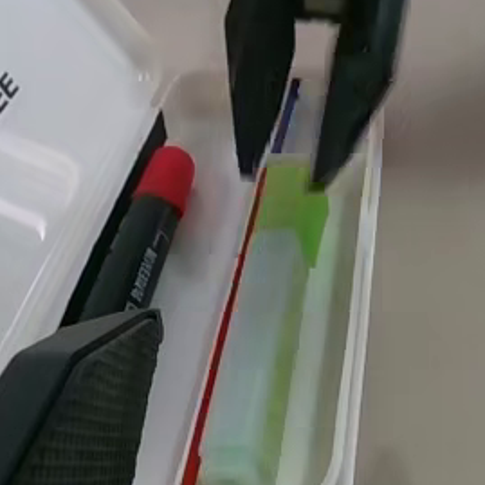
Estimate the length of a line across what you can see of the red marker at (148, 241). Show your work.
Actual size ≈ 1.9 cm
Endpoints: (119, 228), (168, 250)
Size in the image = √((168 − 119)² + (250 − 228)²) = 54 px
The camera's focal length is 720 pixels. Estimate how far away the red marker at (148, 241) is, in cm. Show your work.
Distance from the camera = focal length × actual size ÷ size in the image = 720 × 1.9 ÷ 54 = 25.3 cm
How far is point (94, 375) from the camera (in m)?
0.08
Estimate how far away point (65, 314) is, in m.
0.23
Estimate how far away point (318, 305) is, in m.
0.22
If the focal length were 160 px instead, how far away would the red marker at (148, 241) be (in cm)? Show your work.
Distance from the camera = focal length × actual size ÷ size in the image = 160 × 1.9 ÷ 54 = 5.6 cm
